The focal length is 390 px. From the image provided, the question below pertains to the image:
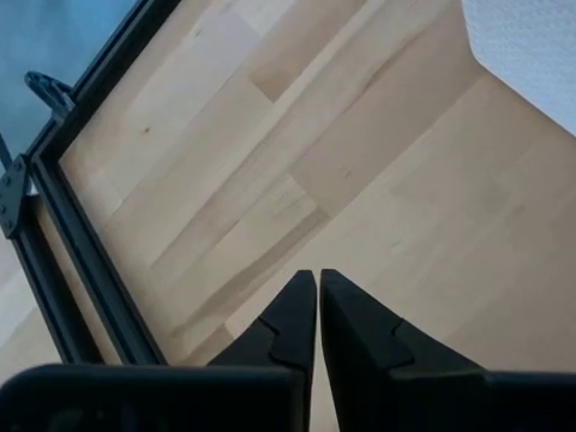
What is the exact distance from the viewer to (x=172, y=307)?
290 millimetres

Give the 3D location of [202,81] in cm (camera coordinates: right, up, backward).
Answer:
(-7.1, 11.0, -31.4)

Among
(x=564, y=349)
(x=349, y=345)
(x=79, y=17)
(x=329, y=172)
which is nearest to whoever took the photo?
(x=349, y=345)

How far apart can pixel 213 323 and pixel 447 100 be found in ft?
0.693

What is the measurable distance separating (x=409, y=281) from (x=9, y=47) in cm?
274.7

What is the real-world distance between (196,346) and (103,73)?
259 mm

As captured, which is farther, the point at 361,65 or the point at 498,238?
the point at 361,65

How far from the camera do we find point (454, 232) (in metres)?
0.222

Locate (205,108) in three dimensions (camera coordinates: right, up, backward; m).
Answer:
(-0.066, 0.086, -0.308)

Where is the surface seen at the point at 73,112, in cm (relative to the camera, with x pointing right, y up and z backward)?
(-20.1, 9.7, -35.2)

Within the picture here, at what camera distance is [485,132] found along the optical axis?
224mm

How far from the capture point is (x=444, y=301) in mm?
218

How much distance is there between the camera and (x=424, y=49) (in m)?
0.246

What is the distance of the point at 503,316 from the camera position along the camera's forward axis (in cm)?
20.6

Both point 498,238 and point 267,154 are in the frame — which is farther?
point 267,154

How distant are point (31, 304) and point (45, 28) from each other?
7.456ft

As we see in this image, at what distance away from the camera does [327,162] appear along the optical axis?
260mm

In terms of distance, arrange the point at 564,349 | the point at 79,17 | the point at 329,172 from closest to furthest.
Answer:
the point at 564,349, the point at 329,172, the point at 79,17

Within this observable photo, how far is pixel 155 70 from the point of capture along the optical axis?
1.105ft

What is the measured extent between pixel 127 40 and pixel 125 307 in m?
0.235

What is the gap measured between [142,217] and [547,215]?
27.9 centimetres

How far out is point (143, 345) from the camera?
0.289 m

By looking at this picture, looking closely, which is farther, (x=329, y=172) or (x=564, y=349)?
(x=329, y=172)
